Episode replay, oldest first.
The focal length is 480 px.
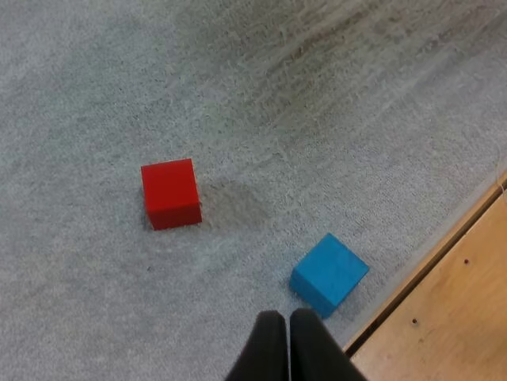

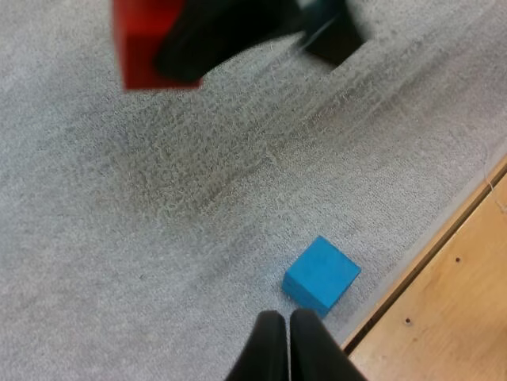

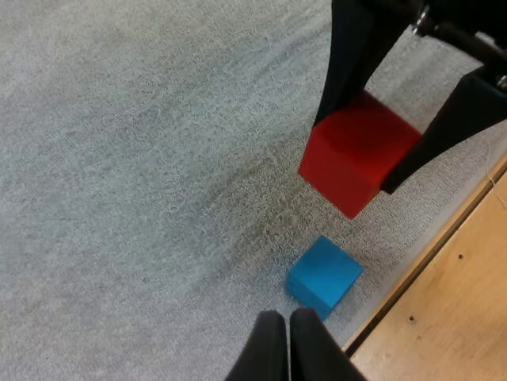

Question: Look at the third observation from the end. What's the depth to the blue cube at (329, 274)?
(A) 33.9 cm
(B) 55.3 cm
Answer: A

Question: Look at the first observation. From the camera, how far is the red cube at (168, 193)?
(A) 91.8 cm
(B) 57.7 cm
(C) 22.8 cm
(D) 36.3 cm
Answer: D

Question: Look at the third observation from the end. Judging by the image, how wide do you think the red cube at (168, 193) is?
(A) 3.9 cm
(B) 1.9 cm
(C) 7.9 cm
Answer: A

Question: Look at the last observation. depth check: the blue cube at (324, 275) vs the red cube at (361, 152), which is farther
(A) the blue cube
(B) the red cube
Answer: A

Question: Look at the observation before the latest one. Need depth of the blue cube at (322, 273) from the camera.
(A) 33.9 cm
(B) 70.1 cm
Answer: A

